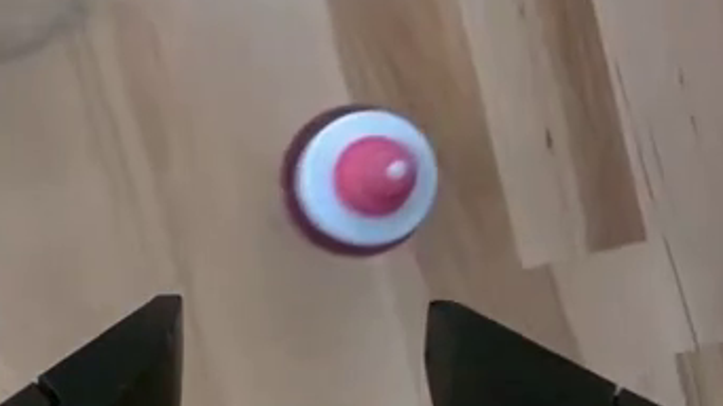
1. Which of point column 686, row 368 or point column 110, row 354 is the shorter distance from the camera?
point column 110, row 354
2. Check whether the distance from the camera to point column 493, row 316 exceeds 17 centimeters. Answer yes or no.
yes
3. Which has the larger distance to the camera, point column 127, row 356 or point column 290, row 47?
The farther one is point column 290, row 47.
